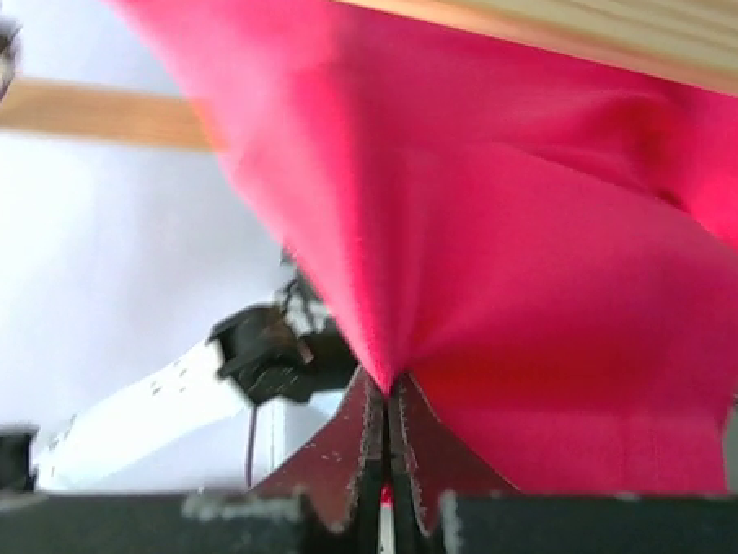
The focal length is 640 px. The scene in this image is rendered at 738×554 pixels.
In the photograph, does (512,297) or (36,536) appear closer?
(36,536)

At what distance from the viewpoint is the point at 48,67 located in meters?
0.794

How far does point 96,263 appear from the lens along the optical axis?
0.832m

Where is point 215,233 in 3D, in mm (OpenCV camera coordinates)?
(-212, -60, 896)

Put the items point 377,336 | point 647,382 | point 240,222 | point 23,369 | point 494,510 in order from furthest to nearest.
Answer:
point 240,222, point 23,369, point 647,382, point 377,336, point 494,510

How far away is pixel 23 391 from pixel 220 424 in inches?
10.02

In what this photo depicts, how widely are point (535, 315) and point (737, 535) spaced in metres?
0.118

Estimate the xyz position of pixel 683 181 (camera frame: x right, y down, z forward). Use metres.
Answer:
(0.145, -0.044, 0.288)

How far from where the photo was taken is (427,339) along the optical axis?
0.141 m

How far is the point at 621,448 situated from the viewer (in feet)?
0.490

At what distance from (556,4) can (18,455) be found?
23.80 inches

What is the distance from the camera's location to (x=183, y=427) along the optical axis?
0.599 meters

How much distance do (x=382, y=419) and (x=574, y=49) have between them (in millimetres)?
122

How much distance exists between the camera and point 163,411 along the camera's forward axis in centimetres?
58.6

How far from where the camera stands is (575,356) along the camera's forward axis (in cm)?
15.1

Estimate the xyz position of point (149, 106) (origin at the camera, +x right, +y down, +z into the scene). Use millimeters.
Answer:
(-203, -158, 600)

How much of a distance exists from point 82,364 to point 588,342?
0.806m

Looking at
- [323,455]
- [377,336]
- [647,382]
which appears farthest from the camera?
[647,382]

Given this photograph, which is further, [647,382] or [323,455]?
[647,382]

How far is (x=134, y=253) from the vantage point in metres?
0.851

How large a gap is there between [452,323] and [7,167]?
0.797 meters

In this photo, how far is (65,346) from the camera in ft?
2.695

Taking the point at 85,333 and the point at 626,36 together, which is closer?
the point at 626,36
